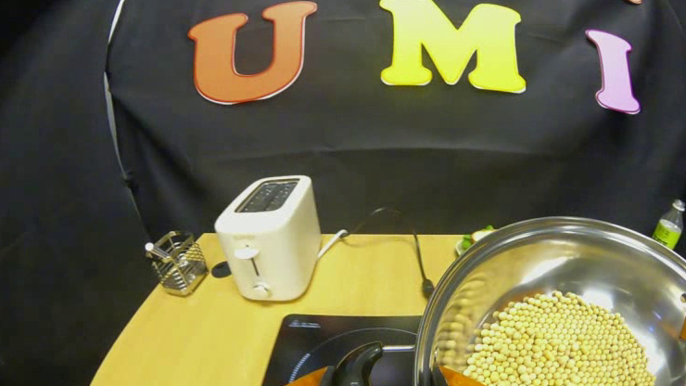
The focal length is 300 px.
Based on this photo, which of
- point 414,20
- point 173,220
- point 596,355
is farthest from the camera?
point 173,220

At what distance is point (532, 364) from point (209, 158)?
2.410ft

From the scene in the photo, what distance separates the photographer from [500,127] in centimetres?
59.8

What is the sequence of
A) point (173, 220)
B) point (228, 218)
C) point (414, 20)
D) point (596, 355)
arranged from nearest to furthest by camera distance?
point (596, 355)
point (228, 218)
point (414, 20)
point (173, 220)

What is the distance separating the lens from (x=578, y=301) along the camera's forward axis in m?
0.174

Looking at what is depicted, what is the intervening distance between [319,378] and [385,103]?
0.606m

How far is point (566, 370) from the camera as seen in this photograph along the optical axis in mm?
124

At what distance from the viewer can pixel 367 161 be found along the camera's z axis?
654 millimetres

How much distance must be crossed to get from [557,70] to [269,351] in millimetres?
865

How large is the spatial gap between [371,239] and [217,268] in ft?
1.079

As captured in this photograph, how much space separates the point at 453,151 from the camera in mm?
629

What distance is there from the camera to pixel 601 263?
17.6 cm

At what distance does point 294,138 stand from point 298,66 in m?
0.189

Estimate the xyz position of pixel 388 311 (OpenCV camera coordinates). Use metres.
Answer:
(0.065, 0.197, 0.401)

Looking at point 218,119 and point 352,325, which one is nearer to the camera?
point 352,325

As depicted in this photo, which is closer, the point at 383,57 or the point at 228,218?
the point at 228,218

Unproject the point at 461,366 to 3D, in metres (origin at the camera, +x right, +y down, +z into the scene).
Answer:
(0.072, 0.123, 0.145)

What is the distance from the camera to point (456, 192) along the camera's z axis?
2.154ft

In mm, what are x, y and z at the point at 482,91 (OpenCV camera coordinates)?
(296, -274, 581)

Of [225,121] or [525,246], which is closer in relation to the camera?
[525,246]

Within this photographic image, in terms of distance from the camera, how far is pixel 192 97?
615 millimetres

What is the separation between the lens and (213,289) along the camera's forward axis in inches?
18.79

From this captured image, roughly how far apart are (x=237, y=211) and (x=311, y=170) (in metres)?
0.262
